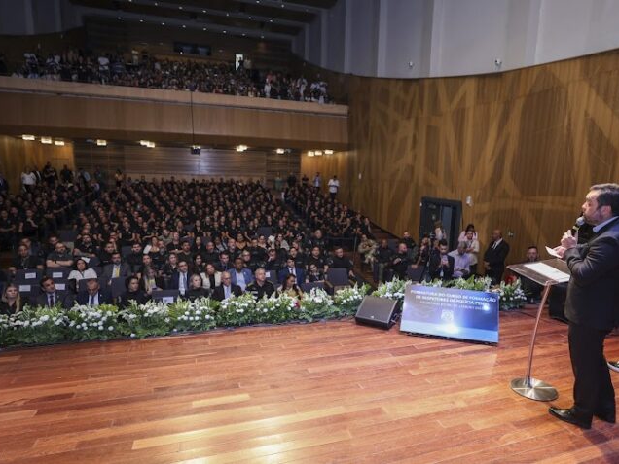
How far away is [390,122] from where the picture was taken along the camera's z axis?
11.7m

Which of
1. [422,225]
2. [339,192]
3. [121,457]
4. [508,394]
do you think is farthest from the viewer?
[339,192]

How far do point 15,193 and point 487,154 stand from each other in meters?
14.3

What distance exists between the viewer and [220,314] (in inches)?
156

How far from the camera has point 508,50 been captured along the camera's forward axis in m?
7.40

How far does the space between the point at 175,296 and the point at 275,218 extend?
577 centimetres

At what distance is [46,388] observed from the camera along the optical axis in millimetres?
2911

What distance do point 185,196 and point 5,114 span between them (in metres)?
5.35

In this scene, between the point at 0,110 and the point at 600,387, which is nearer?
the point at 600,387

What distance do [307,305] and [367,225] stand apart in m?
6.19

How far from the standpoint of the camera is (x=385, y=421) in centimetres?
243

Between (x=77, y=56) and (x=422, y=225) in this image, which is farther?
(x=77, y=56)

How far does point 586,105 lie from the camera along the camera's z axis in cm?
591

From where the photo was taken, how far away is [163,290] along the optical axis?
5.64m

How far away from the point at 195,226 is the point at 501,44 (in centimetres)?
727

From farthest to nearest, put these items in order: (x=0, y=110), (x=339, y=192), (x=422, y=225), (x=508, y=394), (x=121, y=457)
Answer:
(x=339, y=192), (x=0, y=110), (x=422, y=225), (x=508, y=394), (x=121, y=457)

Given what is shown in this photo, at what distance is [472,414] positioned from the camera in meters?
2.48

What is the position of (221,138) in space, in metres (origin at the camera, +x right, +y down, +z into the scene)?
(-2.94, -3.15, 13.98)

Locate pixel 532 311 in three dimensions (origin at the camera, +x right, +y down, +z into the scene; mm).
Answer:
(2475, 884, 4385)

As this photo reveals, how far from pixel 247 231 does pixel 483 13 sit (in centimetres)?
669

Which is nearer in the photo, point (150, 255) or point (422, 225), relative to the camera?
point (150, 255)

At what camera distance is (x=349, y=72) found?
1403cm

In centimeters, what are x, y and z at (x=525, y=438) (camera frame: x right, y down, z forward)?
(122, 116, 223)
